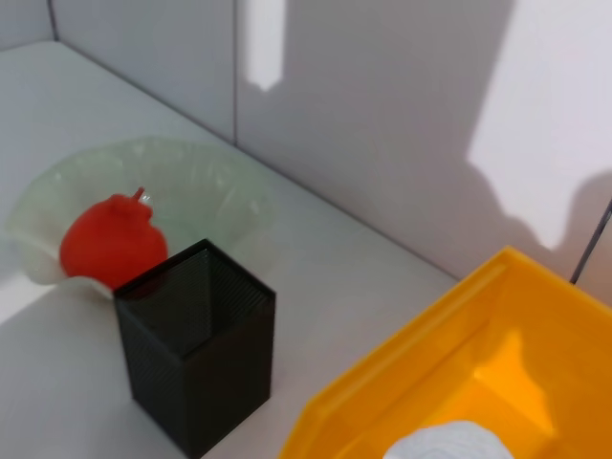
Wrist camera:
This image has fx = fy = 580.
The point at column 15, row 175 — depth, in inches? approximately 24 in
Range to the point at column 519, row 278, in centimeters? approximately 40 cm
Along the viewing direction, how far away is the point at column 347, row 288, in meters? approximately 0.52 m
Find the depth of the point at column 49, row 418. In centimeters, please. approximately 41 cm
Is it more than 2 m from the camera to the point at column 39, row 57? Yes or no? no
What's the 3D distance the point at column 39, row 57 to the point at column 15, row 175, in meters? approximately 0.30 m
